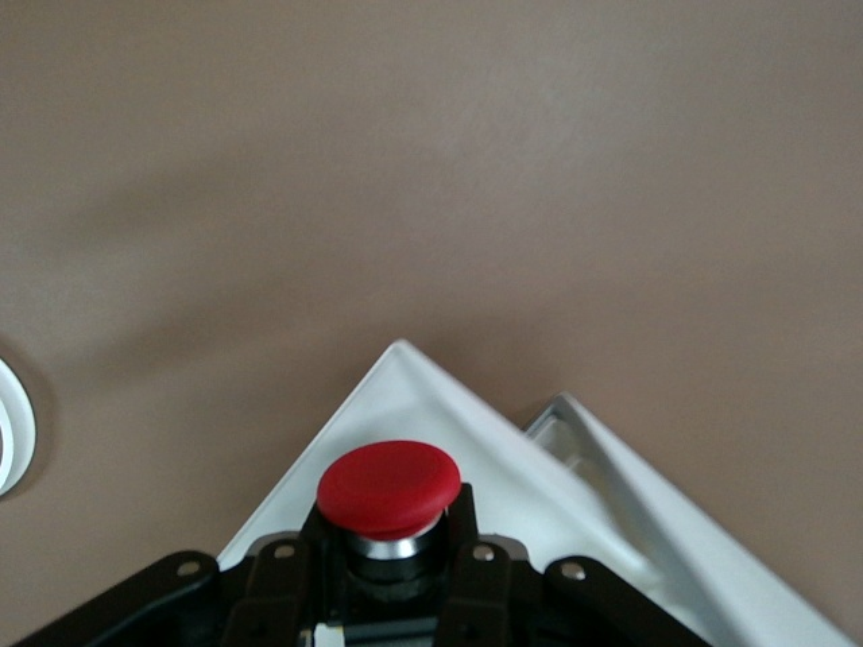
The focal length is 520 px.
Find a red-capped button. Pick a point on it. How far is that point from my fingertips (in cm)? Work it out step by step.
Where the fingertips would meet: at (400, 515), depth ~ 16.4 cm
Red-capped button: at (384, 491), depth ~ 13.7 cm
Forward = object depth - fingertip depth = 13.7 - 16.4 = -2.7 cm
Right of the fingertips ~ -0.2 cm
Down from the fingertips ~ -1.6 cm
Straight-line distance = sqrt(forward**2 + right**2 + down**2) = sqrt((-2.7)**2 + (-0.2)**2 + (-1.6)**2) = 3.1 cm
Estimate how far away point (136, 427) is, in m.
0.42
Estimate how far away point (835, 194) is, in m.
0.37
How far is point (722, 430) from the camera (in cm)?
40.7
